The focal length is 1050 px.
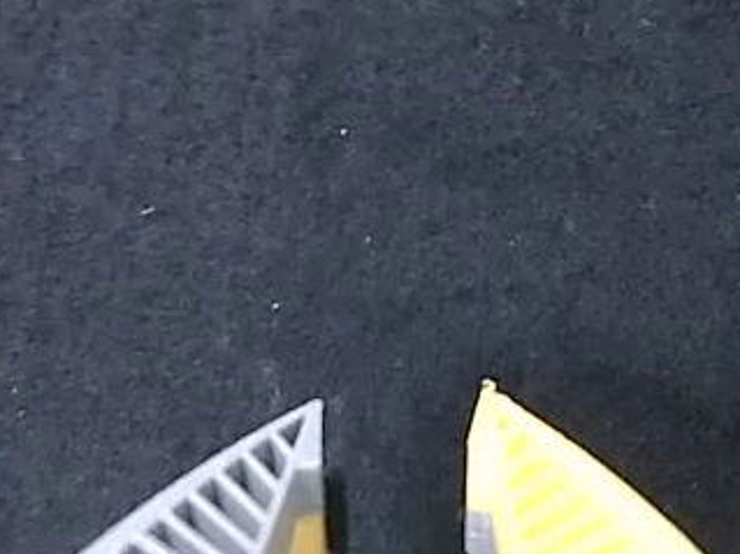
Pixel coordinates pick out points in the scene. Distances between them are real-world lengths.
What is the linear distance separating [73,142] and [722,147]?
9.7cm

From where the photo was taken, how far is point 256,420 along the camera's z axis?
15.0 cm

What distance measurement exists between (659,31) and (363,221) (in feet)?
0.17

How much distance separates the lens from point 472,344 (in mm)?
148

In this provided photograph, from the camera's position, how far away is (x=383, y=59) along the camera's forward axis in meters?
0.16

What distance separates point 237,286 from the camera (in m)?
0.15

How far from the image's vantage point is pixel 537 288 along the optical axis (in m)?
0.15

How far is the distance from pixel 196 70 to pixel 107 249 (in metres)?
0.03

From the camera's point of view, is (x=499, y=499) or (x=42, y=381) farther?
(x=42, y=381)

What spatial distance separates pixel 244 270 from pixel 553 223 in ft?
0.15

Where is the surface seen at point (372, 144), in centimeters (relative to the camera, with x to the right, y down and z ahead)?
(0.0, -2.0, 15.7)

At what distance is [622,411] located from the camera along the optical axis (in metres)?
0.14

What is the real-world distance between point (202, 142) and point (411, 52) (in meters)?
0.03

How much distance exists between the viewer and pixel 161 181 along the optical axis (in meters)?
0.16

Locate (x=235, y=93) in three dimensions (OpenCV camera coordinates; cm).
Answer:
(-2.1, -2.8, 16.1)

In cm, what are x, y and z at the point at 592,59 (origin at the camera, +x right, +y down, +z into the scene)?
(3.3, -3.2, 15.5)

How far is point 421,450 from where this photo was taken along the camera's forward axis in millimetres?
146

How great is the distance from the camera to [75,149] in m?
0.16

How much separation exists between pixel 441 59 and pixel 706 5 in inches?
1.56

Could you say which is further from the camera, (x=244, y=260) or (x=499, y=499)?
(x=244, y=260)
